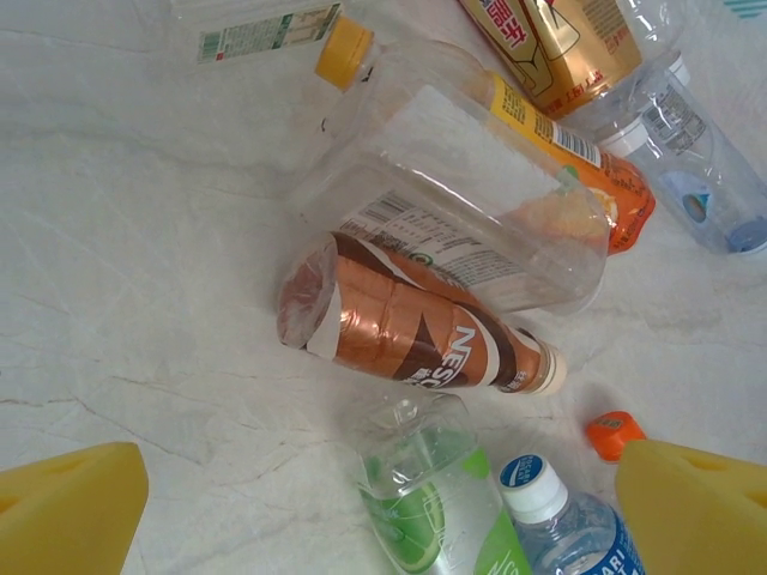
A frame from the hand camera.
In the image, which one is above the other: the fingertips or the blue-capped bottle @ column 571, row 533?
The fingertips.
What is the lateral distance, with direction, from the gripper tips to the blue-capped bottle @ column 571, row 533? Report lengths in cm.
Right by 9.7 cm.
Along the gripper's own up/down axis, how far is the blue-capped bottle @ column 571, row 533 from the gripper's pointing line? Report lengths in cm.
Down by 14.1 cm.
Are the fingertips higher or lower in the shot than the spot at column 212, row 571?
Higher.
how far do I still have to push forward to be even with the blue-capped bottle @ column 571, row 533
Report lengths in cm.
8.8 cm.
